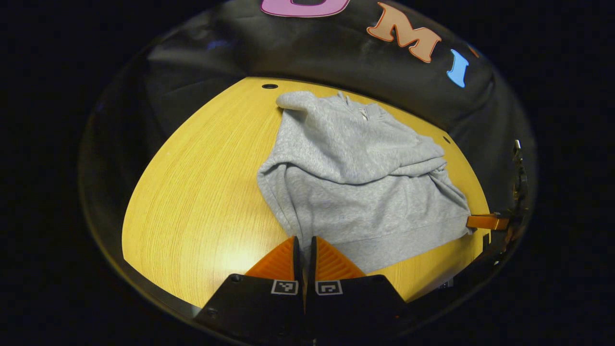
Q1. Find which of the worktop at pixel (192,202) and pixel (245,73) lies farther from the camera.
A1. Pixel (245,73)

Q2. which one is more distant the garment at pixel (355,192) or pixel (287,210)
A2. The garment at pixel (355,192)

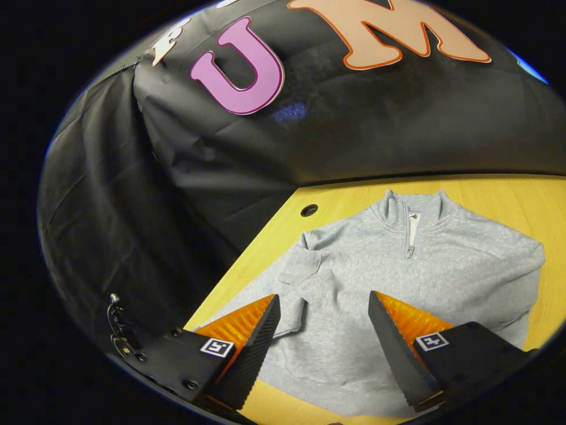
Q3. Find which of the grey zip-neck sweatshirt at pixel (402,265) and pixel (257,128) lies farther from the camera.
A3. Pixel (257,128)

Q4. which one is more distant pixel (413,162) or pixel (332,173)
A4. Pixel (332,173)

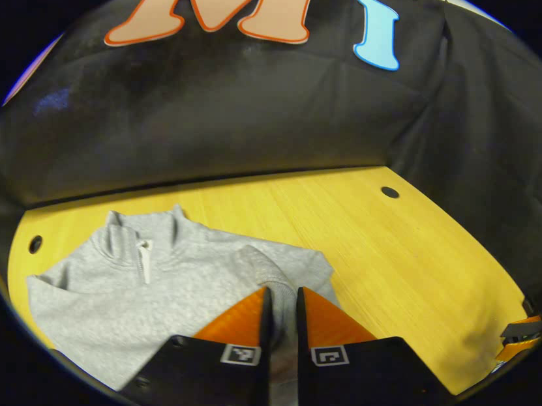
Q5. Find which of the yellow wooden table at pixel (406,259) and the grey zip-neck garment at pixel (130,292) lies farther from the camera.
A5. The yellow wooden table

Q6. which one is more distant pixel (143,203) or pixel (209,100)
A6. Pixel (143,203)

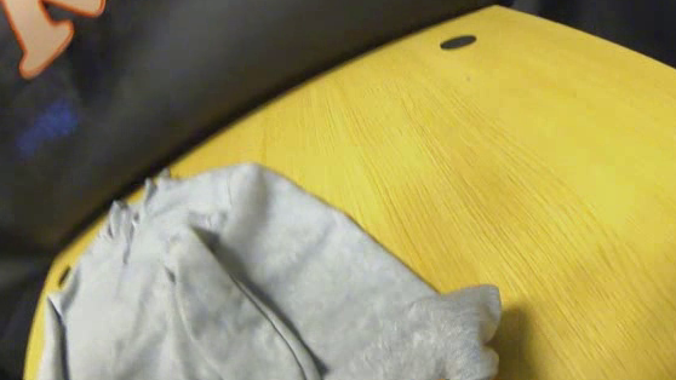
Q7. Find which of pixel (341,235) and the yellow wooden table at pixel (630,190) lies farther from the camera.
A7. Pixel (341,235)

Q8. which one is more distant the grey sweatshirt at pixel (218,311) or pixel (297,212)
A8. Pixel (297,212)

